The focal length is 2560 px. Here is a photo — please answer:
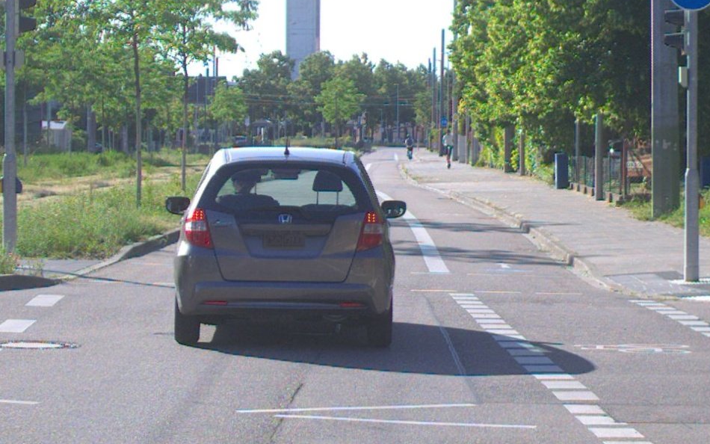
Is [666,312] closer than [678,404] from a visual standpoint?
No

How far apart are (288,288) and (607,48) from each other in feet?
126

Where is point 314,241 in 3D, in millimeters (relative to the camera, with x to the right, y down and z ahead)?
(-293, 143, 18472)

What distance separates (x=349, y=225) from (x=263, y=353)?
56.6 inches

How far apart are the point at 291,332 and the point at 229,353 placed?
63cm

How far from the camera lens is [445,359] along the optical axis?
757 inches

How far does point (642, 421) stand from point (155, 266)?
673 inches

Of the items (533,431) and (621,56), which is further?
(621,56)

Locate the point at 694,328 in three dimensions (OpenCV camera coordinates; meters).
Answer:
(3.02, 0.94, 22.77)

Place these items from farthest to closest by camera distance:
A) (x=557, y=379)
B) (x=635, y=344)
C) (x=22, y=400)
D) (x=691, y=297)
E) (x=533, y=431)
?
(x=691, y=297) → (x=635, y=344) → (x=557, y=379) → (x=22, y=400) → (x=533, y=431)

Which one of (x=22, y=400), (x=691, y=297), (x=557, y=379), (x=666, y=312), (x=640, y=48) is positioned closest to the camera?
(x=22, y=400)

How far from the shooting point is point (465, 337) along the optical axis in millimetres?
21304

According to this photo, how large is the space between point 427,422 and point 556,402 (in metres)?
1.53

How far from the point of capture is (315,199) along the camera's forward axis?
60.7ft

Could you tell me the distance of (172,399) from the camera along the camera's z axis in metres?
15.9

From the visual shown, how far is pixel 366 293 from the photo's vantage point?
18.4m

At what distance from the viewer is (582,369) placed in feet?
61.1

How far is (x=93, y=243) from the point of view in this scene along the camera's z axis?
3237cm

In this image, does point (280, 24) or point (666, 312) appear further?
point (280, 24)

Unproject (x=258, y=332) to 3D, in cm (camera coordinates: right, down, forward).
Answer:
(-72, 81, 1901)

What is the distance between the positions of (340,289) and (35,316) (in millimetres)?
5241

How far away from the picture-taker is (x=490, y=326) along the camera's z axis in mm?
22750

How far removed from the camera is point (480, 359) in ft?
63.0
